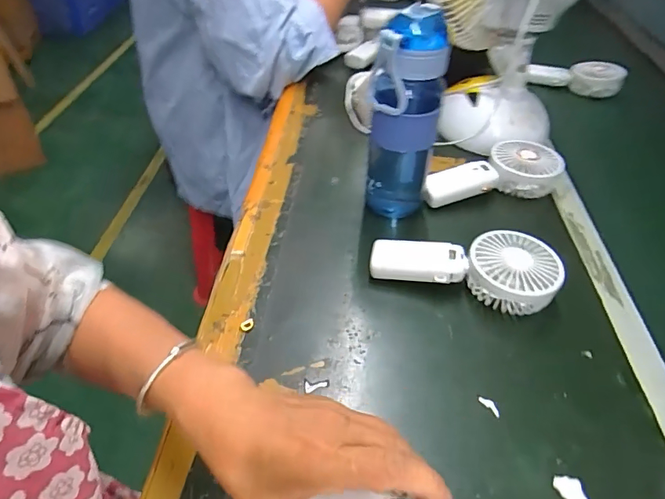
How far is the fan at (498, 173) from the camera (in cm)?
59.3
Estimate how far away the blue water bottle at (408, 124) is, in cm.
48.7
